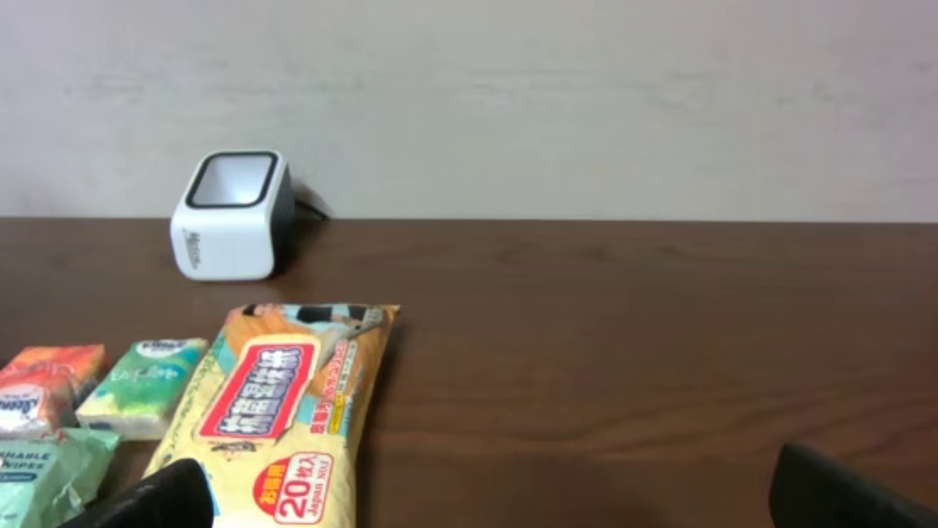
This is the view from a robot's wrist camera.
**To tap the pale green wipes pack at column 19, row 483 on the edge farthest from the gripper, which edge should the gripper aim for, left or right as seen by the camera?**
left

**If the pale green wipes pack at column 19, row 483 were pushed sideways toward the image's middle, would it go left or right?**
right

